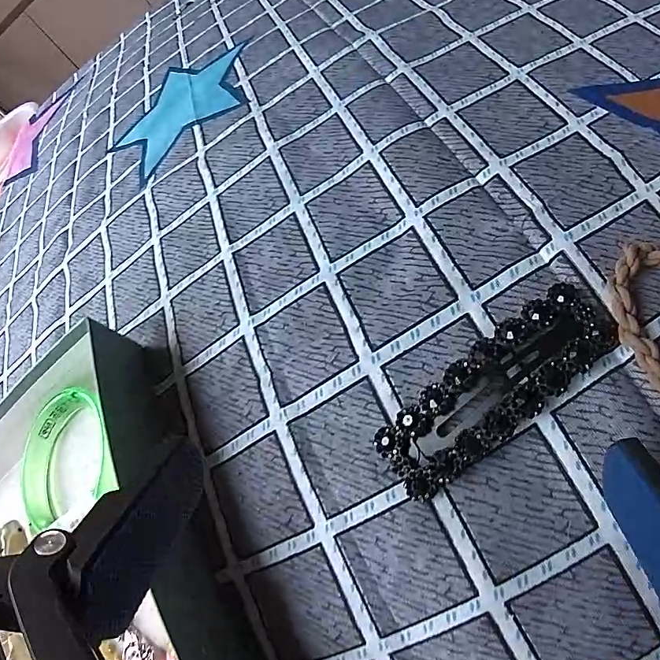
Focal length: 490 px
Judging from the image, the black beaded hair clip @ (534,354) is about 8.1 centimetres long.
Of the pair the grey checked cloth and the black beaded hair clip @ (534,354), the one farther out is the grey checked cloth.
The true width of the black beaded hair clip @ (534,354) is 2.6 centimetres.
